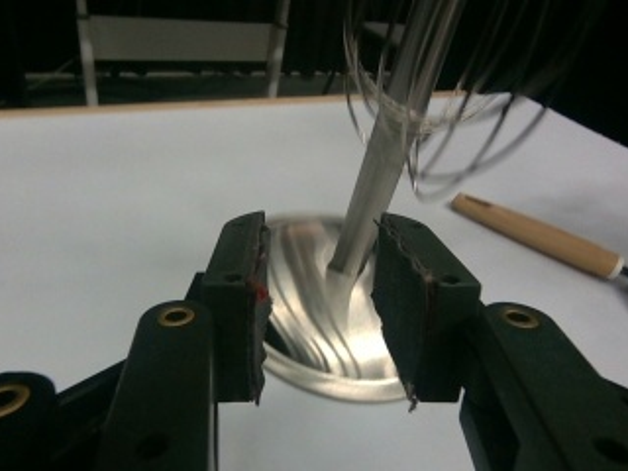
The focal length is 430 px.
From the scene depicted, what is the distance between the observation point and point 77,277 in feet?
0.720

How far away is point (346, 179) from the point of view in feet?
1.190

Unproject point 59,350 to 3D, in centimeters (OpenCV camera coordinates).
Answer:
(-11.6, 5.2, 18.5)

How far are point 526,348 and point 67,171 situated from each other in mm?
312

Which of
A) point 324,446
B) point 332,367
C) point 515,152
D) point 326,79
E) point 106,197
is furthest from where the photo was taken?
point 326,79

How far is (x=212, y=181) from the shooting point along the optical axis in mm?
319

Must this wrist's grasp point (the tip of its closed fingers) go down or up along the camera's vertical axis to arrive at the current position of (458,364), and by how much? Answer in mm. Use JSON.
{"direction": "down", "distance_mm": 21}

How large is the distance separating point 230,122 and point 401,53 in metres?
0.258

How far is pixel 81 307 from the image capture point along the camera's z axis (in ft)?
0.674

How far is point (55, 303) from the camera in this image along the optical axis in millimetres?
203

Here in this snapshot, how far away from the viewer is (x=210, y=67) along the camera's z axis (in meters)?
2.037

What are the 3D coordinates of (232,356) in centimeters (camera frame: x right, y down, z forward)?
(-1.5, 2.2, 7.7)

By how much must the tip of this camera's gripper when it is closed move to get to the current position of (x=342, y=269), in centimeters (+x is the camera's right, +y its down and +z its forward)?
(1.4, 1.7, 12.5)

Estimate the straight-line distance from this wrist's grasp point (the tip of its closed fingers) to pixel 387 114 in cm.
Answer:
9.6

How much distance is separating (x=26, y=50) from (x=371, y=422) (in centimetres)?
208.9

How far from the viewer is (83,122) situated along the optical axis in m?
0.347

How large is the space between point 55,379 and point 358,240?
154 millimetres

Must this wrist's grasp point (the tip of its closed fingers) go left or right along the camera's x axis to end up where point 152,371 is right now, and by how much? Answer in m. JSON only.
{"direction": "left", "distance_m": 0.024}

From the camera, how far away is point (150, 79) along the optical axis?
1.974 meters

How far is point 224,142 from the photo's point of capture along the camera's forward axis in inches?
14.60

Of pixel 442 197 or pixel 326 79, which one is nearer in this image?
pixel 442 197

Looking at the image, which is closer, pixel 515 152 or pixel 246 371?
pixel 246 371

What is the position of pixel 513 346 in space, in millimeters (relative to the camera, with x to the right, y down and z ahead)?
(29, 16, 65)

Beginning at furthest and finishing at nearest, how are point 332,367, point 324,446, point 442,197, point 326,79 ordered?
point 326,79, point 442,197, point 332,367, point 324,446

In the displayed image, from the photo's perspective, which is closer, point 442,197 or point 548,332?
point 548,332

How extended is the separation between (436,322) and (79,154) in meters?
0.317

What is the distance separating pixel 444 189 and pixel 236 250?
32.9cm
